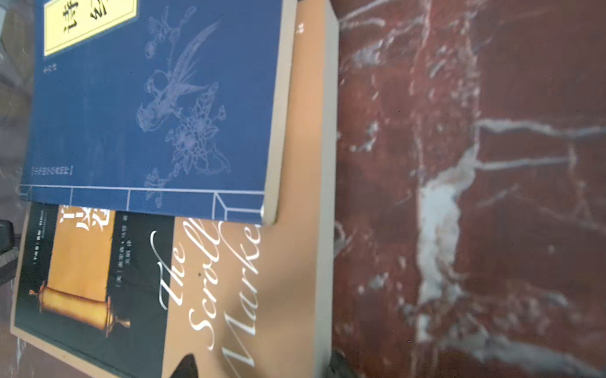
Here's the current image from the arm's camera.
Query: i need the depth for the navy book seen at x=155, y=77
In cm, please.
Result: 12.6 centimeters
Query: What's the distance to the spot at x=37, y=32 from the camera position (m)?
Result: 0.176 meters
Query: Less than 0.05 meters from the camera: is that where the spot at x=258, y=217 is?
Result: No
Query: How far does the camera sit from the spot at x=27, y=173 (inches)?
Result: 6.5 inches
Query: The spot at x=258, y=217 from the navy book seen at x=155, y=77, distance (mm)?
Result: 82 millimeters
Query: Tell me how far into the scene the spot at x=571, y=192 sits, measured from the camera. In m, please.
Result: 0.086 meters
